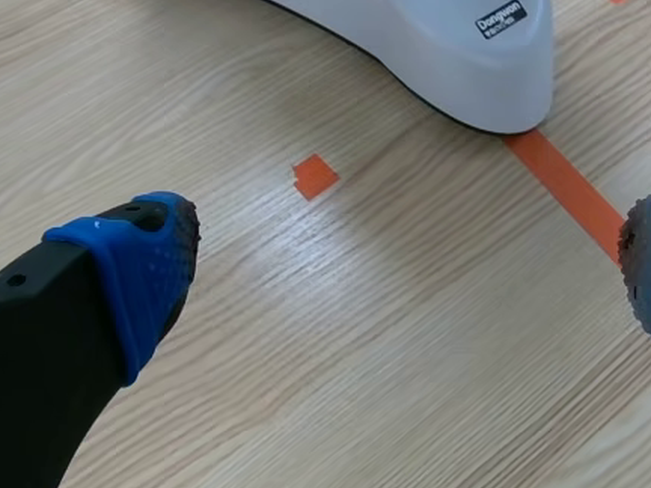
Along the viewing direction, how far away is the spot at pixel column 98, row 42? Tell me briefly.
0.330 m.

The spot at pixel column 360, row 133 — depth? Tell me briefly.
It's roughly 0.304 m from the lens.

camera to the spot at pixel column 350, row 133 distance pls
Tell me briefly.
0.304 m, roughly.

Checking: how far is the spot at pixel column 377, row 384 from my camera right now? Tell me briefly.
That's 0.261 m.

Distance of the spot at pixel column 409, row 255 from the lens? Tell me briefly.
It's 0.280 m away.

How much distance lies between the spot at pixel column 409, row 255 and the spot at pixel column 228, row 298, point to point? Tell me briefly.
Looks like 0.087 m.

